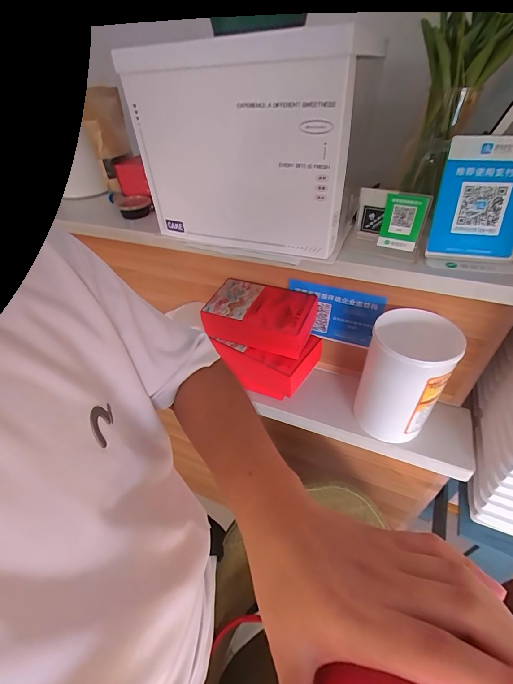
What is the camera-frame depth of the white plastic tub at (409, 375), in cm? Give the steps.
Edge pixels: (435, 313), (366, 433)
Real size across the view ≈ 24.3 cm
Size in pixels = √((435 - 366)² + (433 - 313)²) = 138 px
Focal length ≈ 310 px
Depth = focal length · real size / size in pixels = 310 · 24.3 / 138 = 54.6 cm
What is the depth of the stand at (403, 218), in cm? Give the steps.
Edge pixels: (409, 193), (397, 249)
Real size across the view ≈ 8.3 cm
Size in pixels = √((409 - 397)² + (249 - 193)²) = 57 px
Depth = focal length · real size / size in pixels = 310 · 8.3 / 57 = 45.1 cm
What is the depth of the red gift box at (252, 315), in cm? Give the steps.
Edge pixels: (204, 305), (310, 332)
Real size across the view ≈ 20.9 cm
Size in pixels = √((310 - 204)² + (332 - 305)²) = 109 px
Depth = focal length · real size / size in pixels = 310 · 20.9 / 109 = 59.4 cm
